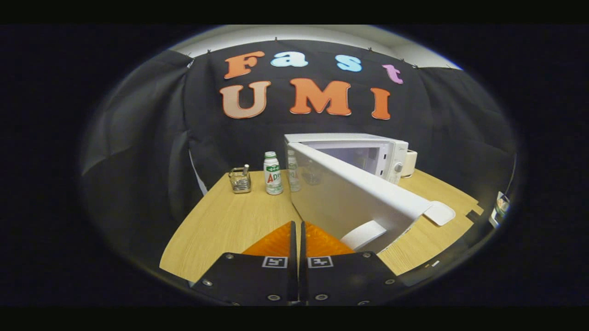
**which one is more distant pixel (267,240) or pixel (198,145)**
pixel (198,145)

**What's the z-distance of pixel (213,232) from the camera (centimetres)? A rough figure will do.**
32 cm

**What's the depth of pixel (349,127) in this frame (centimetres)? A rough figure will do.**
84 cm

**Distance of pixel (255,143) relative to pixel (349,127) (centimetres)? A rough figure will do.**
57 cm

